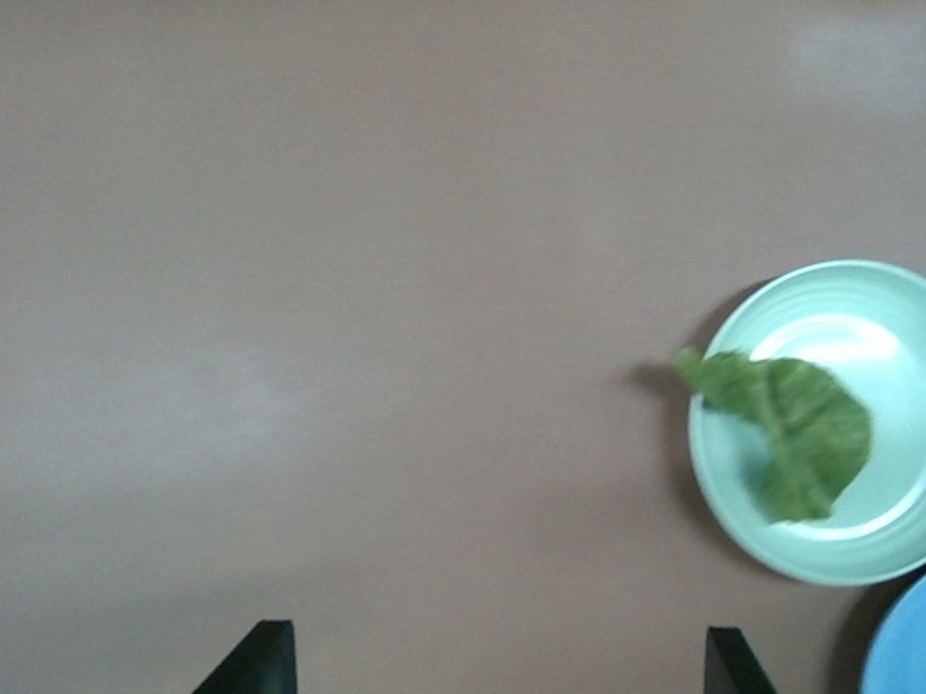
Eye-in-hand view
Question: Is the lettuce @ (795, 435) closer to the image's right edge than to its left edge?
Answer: yes

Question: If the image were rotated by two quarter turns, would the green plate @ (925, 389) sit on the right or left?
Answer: left

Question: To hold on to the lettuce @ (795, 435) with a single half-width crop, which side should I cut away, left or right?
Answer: left

